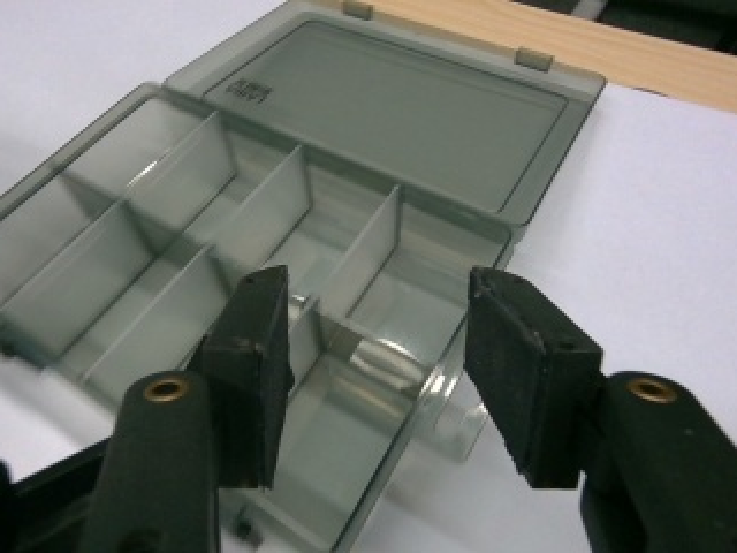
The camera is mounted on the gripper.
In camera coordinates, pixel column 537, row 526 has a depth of 17.4 cm.
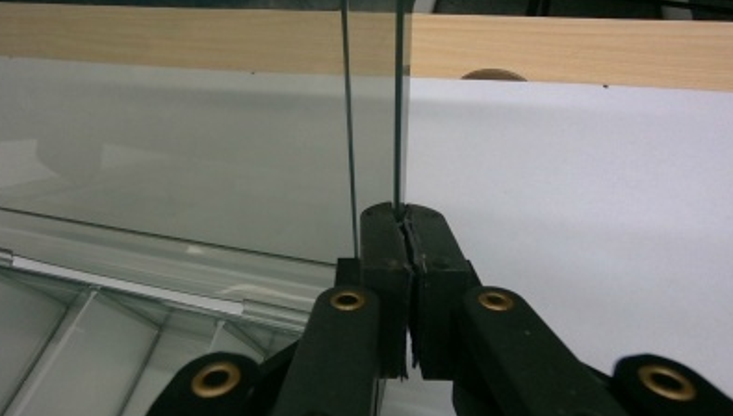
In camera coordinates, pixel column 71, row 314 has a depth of 17.3 cm.
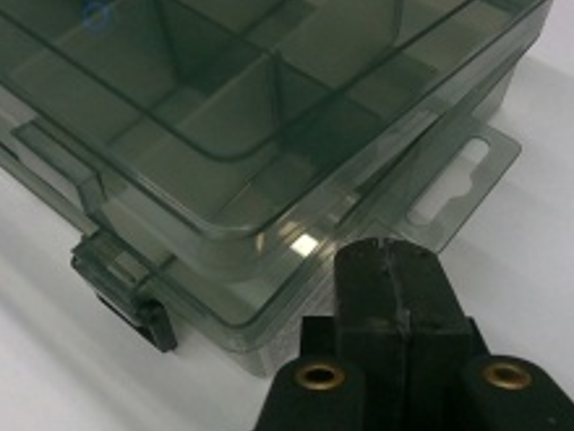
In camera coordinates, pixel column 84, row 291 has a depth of 17.0 cm.
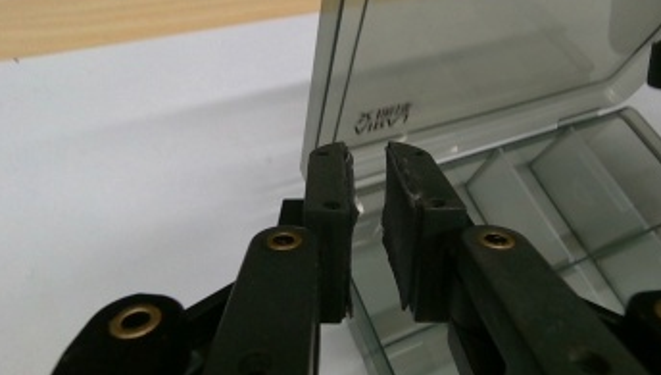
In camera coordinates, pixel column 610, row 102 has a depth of 24.3 cm.
